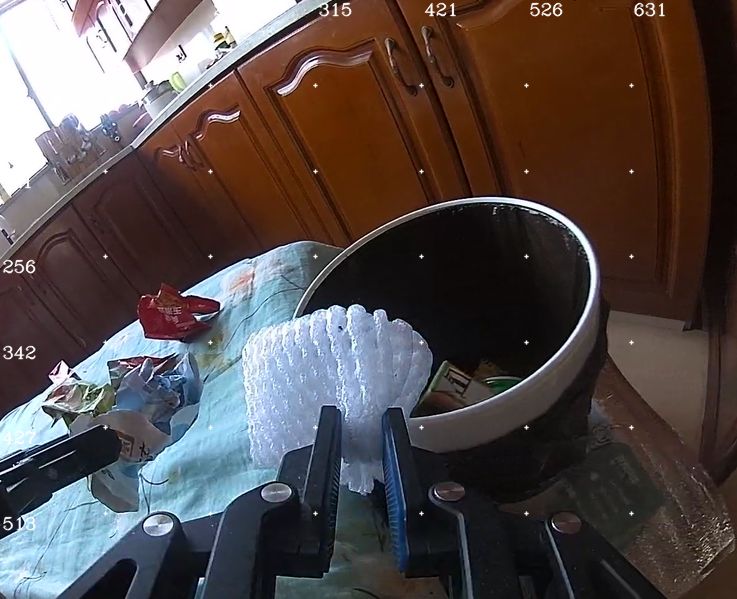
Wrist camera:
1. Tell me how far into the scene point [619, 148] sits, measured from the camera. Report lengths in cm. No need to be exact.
about 44 cm
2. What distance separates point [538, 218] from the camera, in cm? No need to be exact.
about 24 cm
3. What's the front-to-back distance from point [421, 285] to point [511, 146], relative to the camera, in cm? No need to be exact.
about 24 cm
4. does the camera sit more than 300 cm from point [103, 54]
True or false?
false
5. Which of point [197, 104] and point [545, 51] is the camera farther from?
point [197, 104]
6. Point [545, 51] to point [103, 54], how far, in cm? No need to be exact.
about 199 cm
